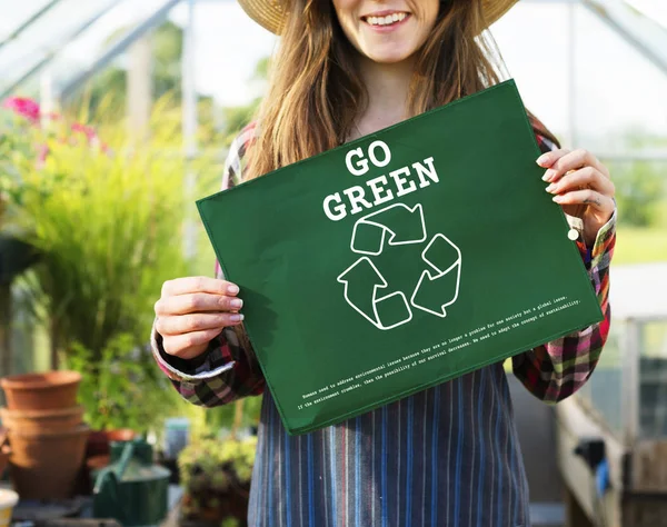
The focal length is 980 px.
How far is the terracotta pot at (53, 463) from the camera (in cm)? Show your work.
Opposite edges: (9, 463), (84, 463)
Real span ~ 19.3 cm
Span in the image = 84 - 9 = 75 px
Distance = focal length * real span / span in the image = 980 * 19.3 / 75 = 252.2 cm
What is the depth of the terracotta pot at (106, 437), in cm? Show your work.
Opposite edges: (86, 445), (136, 434)
Real span ~ 15.2 cm
Span in the image = sqrt((136 - 86)**2 + (445 - 434)**2) = 51 px
Distance = focal length * real span / span in the image = 980 * 15.2 / 51 = 292.1 cm
